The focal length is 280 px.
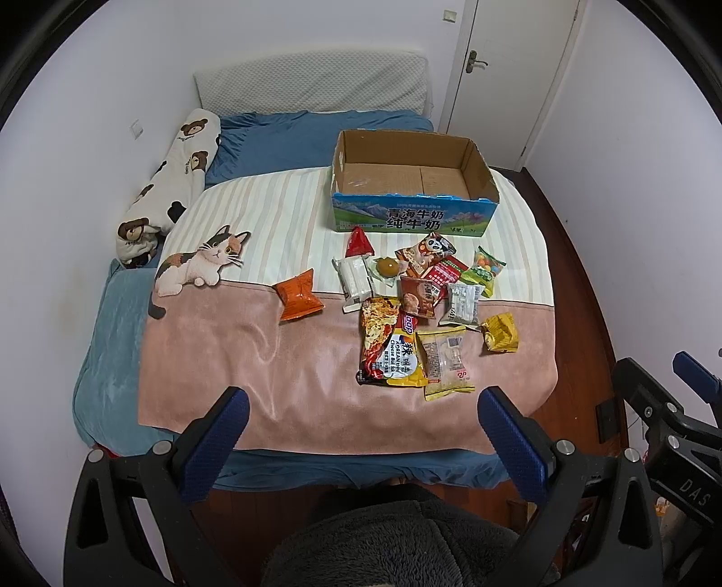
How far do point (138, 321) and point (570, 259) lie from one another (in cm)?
247.6

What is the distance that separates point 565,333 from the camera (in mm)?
1337

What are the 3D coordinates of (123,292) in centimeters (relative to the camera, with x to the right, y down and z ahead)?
(-87.6, -4.3, 73.9)

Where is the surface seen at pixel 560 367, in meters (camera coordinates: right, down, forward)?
(1.122, 0.359, 1.242)

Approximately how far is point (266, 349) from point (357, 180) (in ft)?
1.496

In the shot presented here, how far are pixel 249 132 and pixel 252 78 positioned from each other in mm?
405

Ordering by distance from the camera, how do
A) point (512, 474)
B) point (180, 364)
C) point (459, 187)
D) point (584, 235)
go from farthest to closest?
point (584, 235)
point (459, 187)
point (180, 364)
point (512, 474)

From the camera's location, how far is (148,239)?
869 mm

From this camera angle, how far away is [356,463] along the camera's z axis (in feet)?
1.958

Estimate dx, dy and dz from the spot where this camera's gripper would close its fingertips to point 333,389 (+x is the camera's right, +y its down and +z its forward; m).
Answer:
(-0.048, 0.110, 0.327)

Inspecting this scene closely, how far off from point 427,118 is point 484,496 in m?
2.267

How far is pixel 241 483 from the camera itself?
596 mm

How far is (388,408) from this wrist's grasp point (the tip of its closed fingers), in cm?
35.2

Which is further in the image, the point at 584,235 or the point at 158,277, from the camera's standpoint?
the point at 584,235

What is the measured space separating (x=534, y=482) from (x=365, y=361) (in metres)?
0.395

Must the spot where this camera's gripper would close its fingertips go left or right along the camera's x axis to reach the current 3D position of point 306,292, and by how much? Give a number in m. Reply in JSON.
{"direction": "left", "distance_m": 0.102}

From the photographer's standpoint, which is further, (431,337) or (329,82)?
(329,82)

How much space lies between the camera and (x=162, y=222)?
879 millimetres

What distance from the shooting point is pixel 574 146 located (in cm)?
130.0

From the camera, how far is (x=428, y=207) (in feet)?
1.644

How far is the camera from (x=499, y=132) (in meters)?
1.699

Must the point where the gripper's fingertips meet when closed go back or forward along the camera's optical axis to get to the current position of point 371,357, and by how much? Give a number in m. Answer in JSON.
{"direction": "forward", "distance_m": 0.325}

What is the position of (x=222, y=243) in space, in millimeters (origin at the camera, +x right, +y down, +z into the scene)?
(-306, -133, 546)

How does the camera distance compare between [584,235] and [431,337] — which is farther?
[584,235]

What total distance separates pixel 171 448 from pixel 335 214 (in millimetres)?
512

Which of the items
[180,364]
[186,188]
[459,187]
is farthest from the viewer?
[186,188]

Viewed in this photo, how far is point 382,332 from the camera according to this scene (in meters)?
0.474
